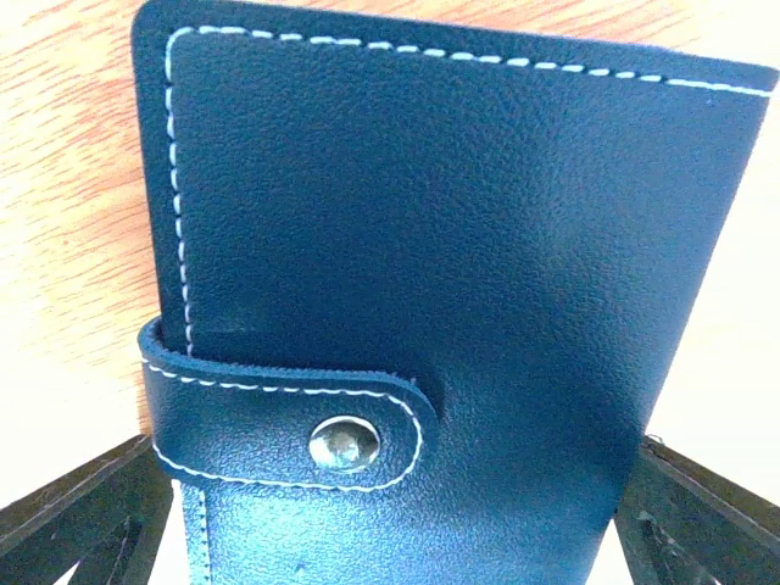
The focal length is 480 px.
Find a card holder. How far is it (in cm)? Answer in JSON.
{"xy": [414, 280], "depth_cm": 6.3}
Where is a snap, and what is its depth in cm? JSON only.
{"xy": [344, 443], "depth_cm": 6.7}
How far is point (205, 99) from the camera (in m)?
0.054
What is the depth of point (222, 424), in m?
0.066
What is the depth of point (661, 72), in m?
0.054
